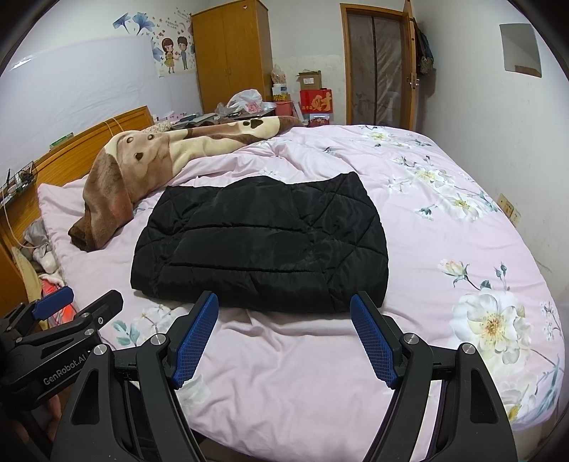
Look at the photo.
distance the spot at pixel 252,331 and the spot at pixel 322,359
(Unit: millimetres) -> 121 mm
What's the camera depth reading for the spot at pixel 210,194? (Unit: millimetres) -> 466 mm
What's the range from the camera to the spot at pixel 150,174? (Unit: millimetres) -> 727 mm
